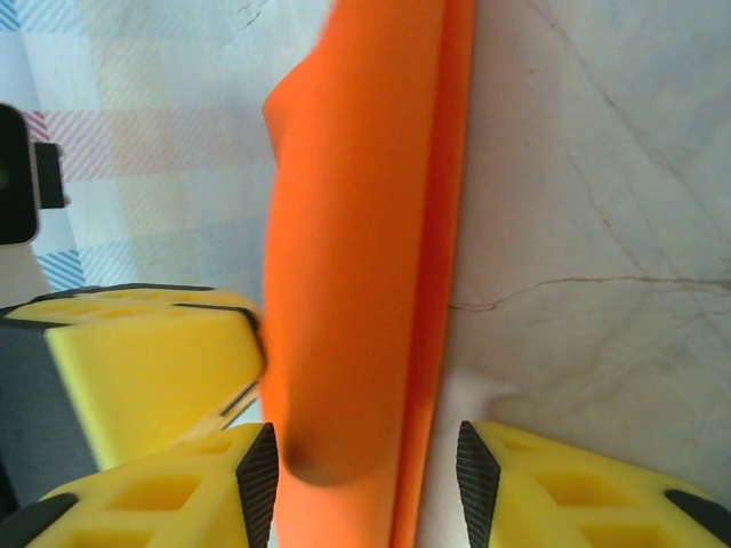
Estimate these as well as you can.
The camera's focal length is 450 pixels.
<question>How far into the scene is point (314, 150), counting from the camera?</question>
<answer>0.079 m</answer>
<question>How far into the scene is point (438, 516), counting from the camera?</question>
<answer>0.114 m</answer>
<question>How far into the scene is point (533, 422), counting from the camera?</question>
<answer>0.084 m</answer>
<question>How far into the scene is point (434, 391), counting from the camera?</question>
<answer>0.095 m</answer>
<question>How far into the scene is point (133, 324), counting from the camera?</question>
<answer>0.091 m</answer>
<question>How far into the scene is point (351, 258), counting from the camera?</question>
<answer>0.080 m</answer>
